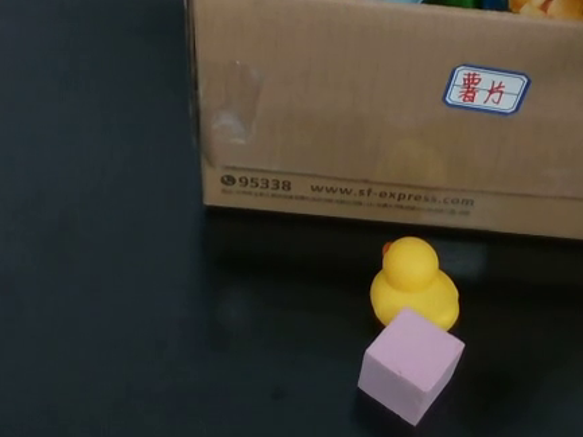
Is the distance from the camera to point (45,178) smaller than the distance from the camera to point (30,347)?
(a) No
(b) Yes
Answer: (a)
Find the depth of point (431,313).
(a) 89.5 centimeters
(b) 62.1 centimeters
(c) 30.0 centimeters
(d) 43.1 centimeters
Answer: (d)
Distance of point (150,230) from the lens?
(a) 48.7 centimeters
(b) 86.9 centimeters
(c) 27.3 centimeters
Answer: (a)
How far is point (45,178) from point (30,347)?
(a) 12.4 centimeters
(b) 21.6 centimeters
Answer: (a)
